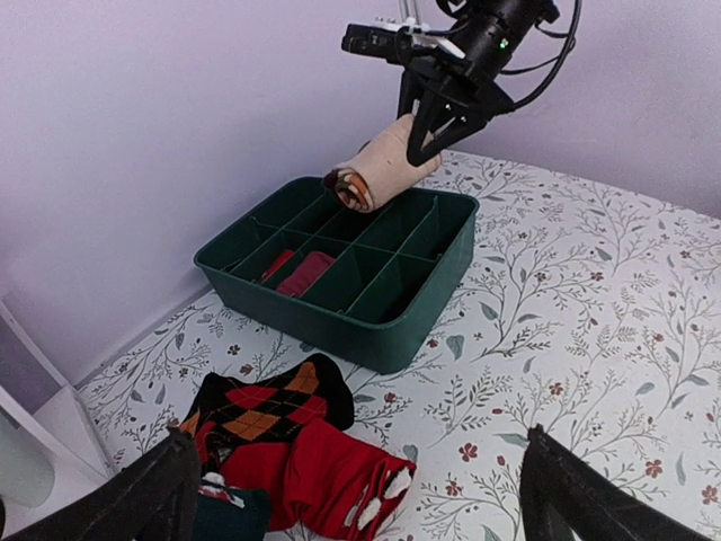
(1) Need the farther of the spot at pixel (492, 433) and the spot at pixel (74, 142) from the camera.
Solution: The spot at pixel (74, 142).
(2) Depth order question: does the spot at pixel (99, 28) come after the spot at pixel (130, 290) going away from the camera?
Solution: No.
(3) depth of the spot at pixel (252, 117)
Use cm.
Solution: ~55.5 centimetres.
(4) I'd like the distance from the camera to the spot at pixel (64, 333). Use cm.
Solution: ~42.7 centimetres.
(5) From this vantage point, how far off is the spot at pixel (123, 263)? Use cm.
Solution: ~47.4 centimetres.
(6) Estimate the real-world distance between the spot at pixel (74, 142) and the spot at pixel (99, 28). Use cm.
Solution: ~14.8 centimetres.
(7) Determine the distance from the spot at pixel (64, 333) to the spot at pixel (252, 117). Use cm.
Solution: ~42.9 centimetres.
